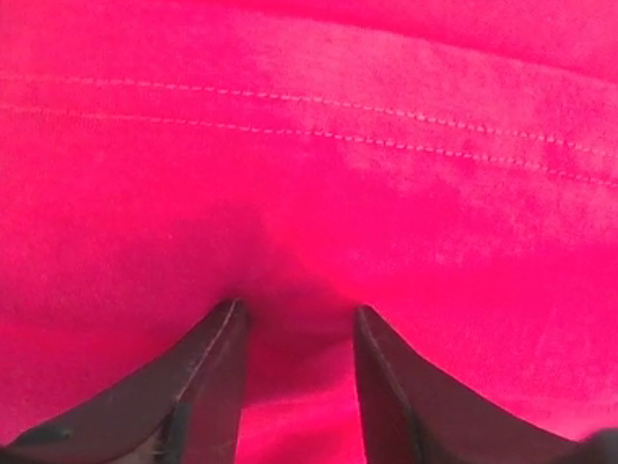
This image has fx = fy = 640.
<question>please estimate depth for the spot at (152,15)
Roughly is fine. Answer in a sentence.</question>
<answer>The camera is 5 inches from the spot at (152,15).</answer>
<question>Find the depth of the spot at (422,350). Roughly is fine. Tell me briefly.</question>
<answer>Maybe 6 inches.</answer>
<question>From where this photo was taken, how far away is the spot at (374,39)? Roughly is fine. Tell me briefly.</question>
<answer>5 inches, roughly.</answer>
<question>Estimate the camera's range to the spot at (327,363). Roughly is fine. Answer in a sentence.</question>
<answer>I'd say 6 inches.</answer>
